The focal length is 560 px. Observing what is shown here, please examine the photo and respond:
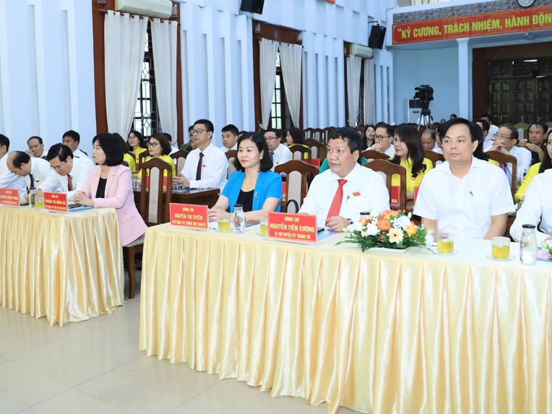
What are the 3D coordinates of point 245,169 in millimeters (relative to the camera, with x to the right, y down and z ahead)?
(-172, -211, 3168)

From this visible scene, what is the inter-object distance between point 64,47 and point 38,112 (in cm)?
86

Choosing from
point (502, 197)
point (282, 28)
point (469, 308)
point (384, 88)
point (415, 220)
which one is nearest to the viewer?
point (469, 308)

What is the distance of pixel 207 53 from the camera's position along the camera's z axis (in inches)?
338

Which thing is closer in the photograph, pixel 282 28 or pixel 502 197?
pixel 502 197

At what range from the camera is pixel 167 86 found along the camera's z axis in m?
8.05

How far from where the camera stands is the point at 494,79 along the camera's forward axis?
47.6 feet

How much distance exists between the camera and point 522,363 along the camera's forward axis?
172cm

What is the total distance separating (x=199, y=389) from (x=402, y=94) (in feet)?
45.6

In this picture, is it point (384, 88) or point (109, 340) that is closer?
point (109, 340)

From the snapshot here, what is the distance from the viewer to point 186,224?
2597 mm

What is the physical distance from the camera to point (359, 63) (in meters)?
12.8

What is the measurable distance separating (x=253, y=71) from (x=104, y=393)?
8.05 meters

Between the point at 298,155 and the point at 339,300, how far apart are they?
4201mm

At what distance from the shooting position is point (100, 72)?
23.9ft

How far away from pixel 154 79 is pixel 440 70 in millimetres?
9316

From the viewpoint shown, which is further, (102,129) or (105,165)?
(102,129)

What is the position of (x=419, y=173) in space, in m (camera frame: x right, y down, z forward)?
(0.99, -0.23, 3.88)

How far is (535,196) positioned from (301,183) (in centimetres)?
150

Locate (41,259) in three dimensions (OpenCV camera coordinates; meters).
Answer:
(-1.32, 0.30, 3.20)

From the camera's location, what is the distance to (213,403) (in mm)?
2203

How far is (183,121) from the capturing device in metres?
8.42

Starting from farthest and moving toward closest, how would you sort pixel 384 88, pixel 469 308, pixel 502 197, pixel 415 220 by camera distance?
pixel 384 88
pixel 415 220
pixel 502 197
pixel 469 308
